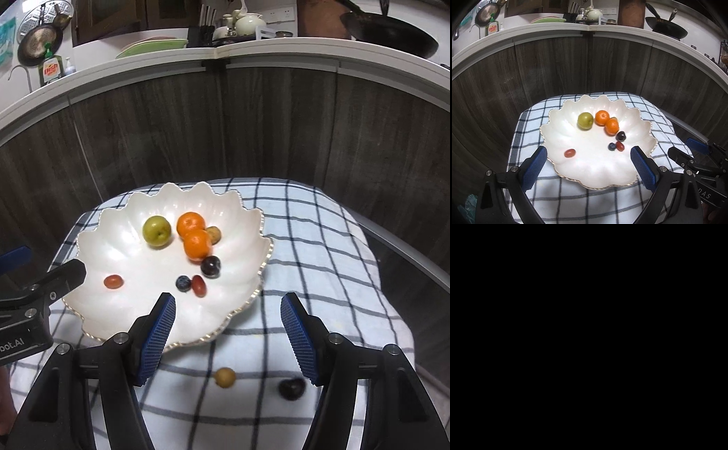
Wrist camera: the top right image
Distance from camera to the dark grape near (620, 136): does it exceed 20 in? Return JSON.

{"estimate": false}

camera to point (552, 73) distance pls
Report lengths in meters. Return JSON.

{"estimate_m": 0.477}

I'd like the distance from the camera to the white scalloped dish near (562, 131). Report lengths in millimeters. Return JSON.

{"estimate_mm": 293}

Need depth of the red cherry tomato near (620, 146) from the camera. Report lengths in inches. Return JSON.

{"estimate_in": 10.2}

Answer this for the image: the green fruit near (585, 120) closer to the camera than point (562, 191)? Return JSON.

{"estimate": false}

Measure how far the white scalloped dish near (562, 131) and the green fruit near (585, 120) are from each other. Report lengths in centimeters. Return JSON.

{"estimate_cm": 7.0}

